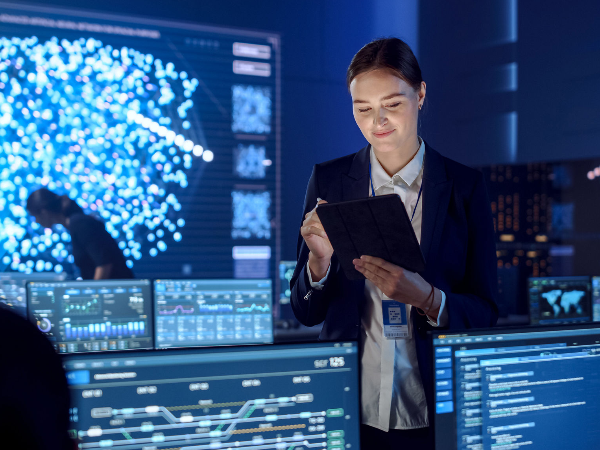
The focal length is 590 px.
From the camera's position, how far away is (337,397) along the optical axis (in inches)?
42.4

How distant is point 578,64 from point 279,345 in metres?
4.05

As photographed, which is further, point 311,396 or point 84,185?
point 84,185

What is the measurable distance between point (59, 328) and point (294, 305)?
1749 mm

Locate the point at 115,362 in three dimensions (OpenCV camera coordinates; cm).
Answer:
(-30, 22, 98)

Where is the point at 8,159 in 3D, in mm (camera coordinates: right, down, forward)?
(-2077, -467, 4282)

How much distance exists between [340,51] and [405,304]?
4.34 m

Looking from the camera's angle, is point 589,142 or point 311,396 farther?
point 589,142

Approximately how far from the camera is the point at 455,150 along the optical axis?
17.2ft

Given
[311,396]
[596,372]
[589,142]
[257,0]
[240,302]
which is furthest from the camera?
[257,0]

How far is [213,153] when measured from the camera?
15.8 feet

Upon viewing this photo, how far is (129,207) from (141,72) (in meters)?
1.05

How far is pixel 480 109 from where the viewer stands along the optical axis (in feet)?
16.4

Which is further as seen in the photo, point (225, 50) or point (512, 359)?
point (225, 50)

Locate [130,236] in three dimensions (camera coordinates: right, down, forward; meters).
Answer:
(-1.29, 0.09, 4.57)

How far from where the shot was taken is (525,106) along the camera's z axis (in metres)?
4.62

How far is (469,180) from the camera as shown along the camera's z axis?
1337 millimetres

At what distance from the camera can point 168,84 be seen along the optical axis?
15.5 feet

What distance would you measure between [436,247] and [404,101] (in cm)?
33

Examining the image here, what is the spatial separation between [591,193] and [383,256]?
3883 mm

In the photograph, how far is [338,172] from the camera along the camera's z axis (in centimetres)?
141

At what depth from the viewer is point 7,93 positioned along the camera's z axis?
4277 millimetres

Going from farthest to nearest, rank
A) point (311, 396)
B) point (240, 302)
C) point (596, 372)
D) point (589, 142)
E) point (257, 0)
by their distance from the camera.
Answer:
1. point (257, 0)
2. point (589, 142)
3. point (240, 302)
4. point (596, 372)
5. point (311, 396)
